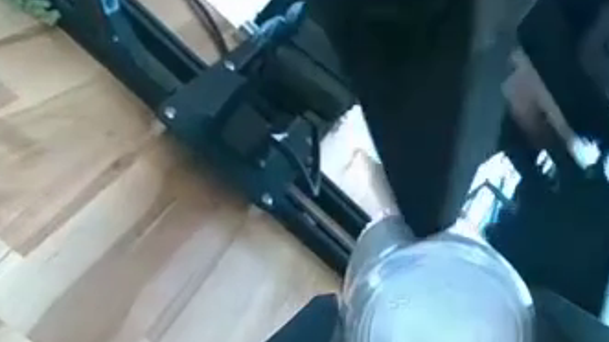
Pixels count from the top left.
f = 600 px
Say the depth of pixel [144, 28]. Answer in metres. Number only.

0.554

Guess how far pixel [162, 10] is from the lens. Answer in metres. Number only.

0.614

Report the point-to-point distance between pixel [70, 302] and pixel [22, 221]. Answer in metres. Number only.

0.062

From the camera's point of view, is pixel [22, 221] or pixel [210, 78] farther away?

pixel [210, 78]

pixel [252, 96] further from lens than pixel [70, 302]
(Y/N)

Y.

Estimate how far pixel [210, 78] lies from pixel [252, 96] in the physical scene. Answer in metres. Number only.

0.062

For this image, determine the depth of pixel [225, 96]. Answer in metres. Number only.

0.524

